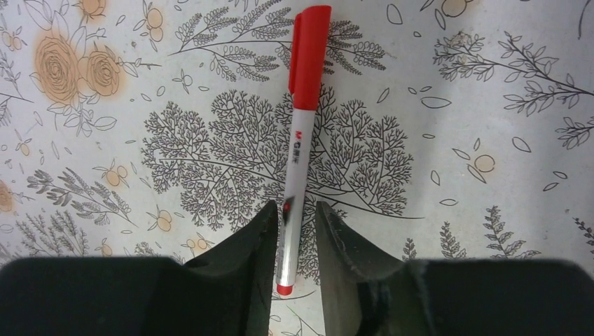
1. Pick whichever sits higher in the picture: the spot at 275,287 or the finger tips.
the finger tips
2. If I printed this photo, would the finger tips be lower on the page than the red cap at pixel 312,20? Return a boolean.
true
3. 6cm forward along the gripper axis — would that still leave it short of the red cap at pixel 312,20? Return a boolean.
false
